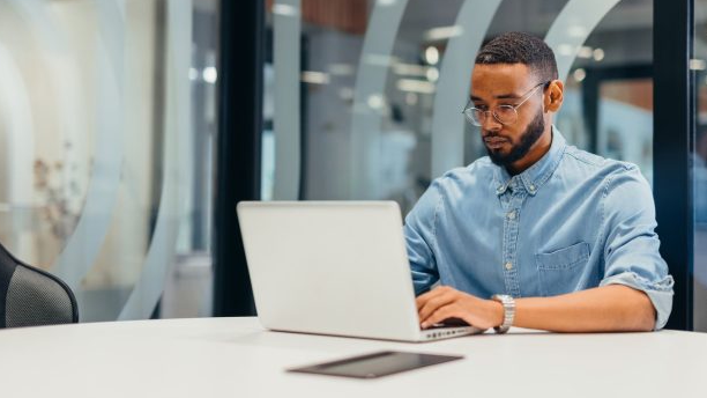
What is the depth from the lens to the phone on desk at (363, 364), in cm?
157.1
